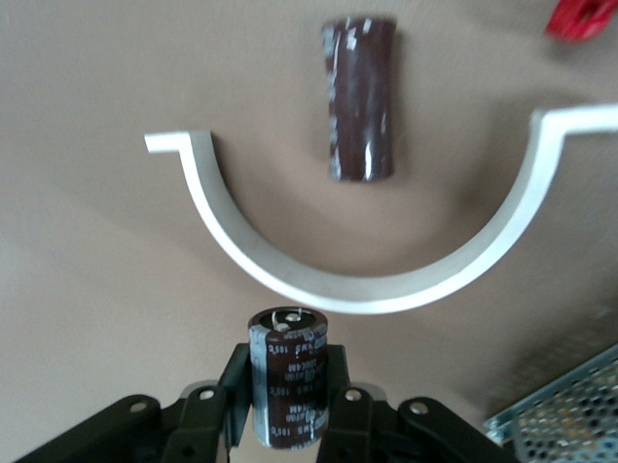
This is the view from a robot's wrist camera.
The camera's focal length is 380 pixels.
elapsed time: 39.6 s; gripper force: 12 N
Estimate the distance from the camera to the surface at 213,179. approximately 19.5 cm
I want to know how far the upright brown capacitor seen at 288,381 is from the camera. approximately 13.1 cm
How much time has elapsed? The elapsed time is 39.6 seconds.
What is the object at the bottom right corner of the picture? It is a grey metallic-looking piece covered in small holes.
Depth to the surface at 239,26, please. approximately 17.5 cm
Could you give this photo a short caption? Robot gripper holding a capacitor
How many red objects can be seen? Just one
